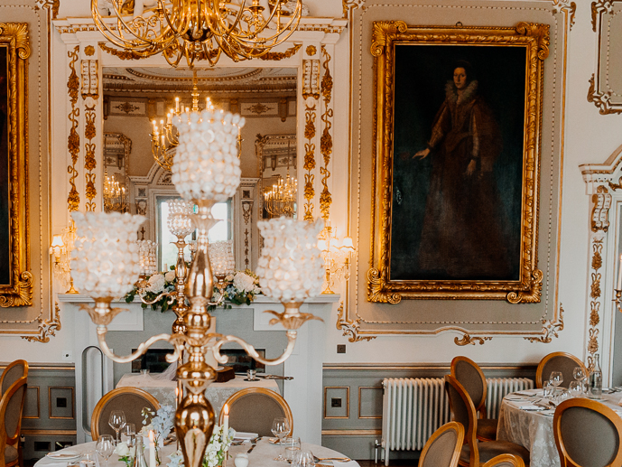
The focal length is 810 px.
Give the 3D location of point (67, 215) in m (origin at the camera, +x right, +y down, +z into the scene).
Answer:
(-2.14, -0.15, 6.88)

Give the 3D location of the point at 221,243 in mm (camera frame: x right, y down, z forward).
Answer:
(-788, 103, 6916)

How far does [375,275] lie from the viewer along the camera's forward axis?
7159mm

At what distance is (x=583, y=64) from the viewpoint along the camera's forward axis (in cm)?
758

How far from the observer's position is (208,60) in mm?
3777

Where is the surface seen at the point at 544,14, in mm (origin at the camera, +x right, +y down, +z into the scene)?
(1947, -1816, 7545)

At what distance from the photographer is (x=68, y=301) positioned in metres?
6.68

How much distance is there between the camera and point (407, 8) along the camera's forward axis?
24.2 feet

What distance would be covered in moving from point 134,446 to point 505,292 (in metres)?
4.89

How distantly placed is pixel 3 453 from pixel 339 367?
10.0 ft

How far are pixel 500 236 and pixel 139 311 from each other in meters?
3.21

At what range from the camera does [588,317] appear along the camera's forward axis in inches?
295

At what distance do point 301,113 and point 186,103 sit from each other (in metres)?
0.98

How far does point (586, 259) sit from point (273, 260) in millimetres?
6044

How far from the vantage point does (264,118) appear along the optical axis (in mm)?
7096

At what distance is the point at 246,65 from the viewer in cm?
709

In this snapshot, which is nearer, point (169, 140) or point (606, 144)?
point (169, 140)

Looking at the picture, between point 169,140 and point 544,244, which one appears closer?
point 169,140

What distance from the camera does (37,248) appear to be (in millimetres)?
6875

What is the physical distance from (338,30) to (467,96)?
1241mm

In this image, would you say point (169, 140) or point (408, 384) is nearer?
point (169, 140)
